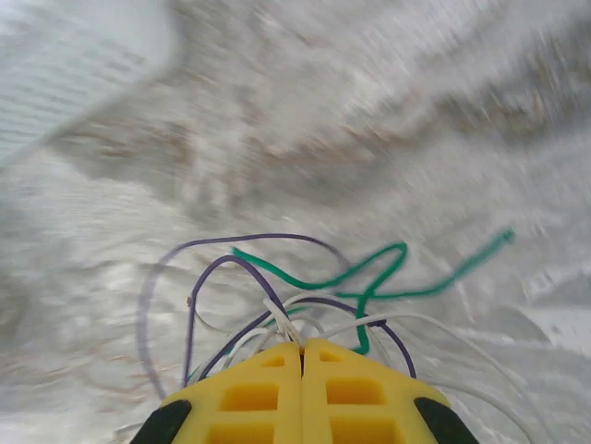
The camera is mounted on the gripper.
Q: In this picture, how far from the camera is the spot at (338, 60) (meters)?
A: The spot at (338, 60) sits about 0.201 meters away.
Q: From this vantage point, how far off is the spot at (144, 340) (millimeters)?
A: 206 millimeters.
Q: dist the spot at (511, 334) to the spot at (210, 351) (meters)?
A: That's roughly 0.146 meters.
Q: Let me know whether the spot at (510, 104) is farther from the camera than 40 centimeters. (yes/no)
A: No
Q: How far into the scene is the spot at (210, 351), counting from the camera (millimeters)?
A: 193 millimeters.
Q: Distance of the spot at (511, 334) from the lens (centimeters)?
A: Roughly 15.5 centimeters.
